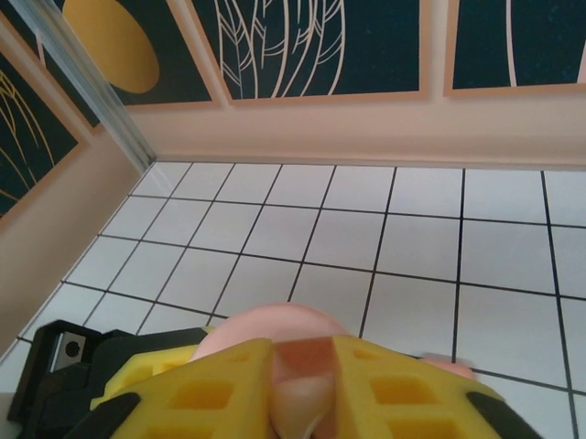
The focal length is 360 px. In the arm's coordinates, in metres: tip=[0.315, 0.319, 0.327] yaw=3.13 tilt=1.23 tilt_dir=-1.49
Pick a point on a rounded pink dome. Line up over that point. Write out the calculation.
Rounded pink dome: pixel (276, 327)
Spot straight below the gripper: (300, 356)
Error right in the picture ≈ -0.006 m
Error up in the picture ≈ 0.007 m
Picture right, in the arm's axes = (cos(yaw), sin(yaw)) = (cos(3.13), sin(3.13)) = (-1.000, 0.012)
Picture up, in the arm's axes = (-sin(yaw), cos(yaw)) = (-0.012, -1.000)
Move = error right × picture right + error up × picture up = -0.006 × (-1.000, 0.012) + 0.007 × (-0.012, -1.000) = (0.006, -0.007) m
New position = tip + move = (0.315, 0.319) + (0.006, -0.007) = (0.321, 0.312) m
Distance to move = √(0.006² + (-0.007)²) = 0.009 m
Lined up before moving (within 0.02 m)? 0.009 < 0.02, so yes
